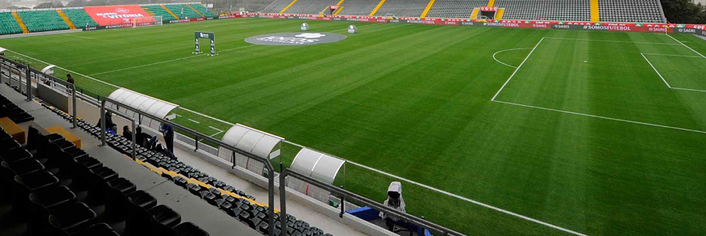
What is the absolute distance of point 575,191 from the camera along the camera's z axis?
9.43 meters

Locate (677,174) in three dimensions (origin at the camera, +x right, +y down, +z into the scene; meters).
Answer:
(7.37, 1.28, 10.28)

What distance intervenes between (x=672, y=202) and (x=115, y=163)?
1037 cm

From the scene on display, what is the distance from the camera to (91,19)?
52.0 m

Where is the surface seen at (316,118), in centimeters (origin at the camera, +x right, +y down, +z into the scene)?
(-119, 1, 1418)

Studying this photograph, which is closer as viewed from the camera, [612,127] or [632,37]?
[612,127]

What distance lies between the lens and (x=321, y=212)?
25.8 ft

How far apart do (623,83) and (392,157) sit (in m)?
14.1

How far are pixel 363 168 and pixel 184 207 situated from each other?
565 cm

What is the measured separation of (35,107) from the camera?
10.4 m

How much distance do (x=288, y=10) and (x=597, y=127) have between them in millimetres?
60307

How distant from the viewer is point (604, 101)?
16.6 metres

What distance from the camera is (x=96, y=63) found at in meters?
24.2

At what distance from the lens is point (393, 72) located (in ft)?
71.2

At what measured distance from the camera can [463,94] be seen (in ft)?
57.5

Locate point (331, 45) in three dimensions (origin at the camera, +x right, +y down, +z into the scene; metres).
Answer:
(-1.58, -5.30, 32.01)

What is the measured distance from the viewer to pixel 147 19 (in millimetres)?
56898

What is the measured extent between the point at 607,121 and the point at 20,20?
56025mm

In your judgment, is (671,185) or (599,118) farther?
(599,118)

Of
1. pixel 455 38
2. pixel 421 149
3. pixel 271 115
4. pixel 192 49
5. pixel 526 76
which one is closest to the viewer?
pixel 421 149

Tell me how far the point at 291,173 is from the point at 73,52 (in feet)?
97.7

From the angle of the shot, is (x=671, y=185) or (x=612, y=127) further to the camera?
(x=612, y=127)

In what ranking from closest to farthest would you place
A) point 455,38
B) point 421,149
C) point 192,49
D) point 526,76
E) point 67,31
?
point 421,149 < point 526,76 < point 192,49 < point 455,38 < point 67,31
